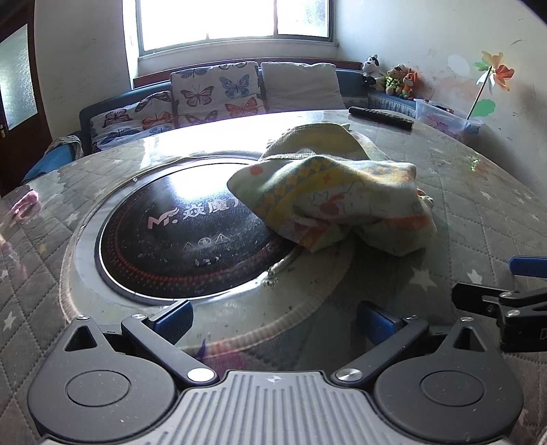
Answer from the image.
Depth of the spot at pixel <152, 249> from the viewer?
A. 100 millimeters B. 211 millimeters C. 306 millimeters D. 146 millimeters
B

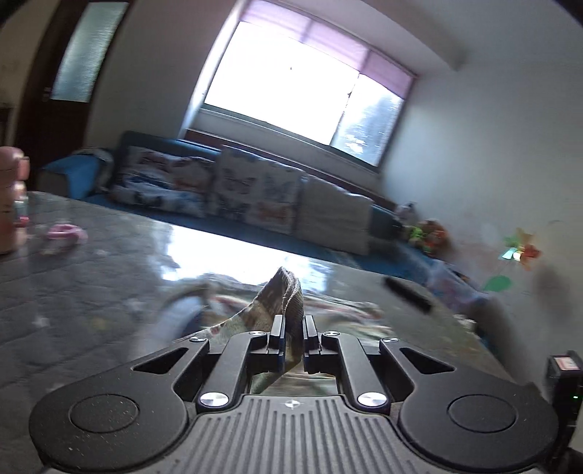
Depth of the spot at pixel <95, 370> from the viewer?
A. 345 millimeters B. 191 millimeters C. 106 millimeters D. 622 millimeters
B

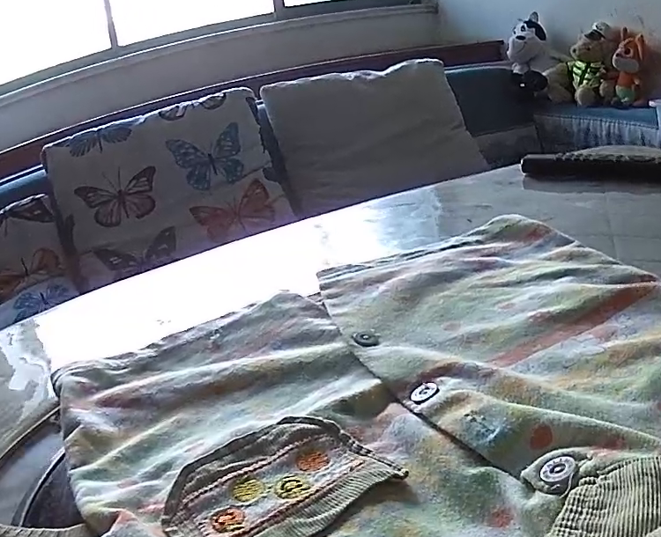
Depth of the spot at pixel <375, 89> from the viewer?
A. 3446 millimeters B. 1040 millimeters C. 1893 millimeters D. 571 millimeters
C

